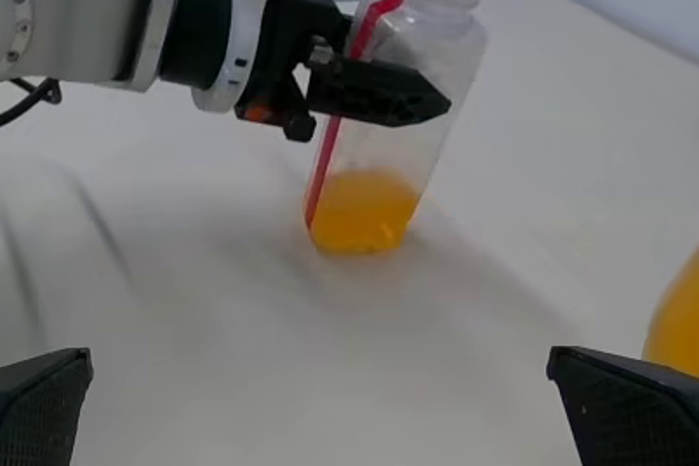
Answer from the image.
Operator: Looking at the drink at (367, 204), how wide is it (m)? Answer in a sentence.
Robot: For the drink at (367, 204), the width is 0.055m.
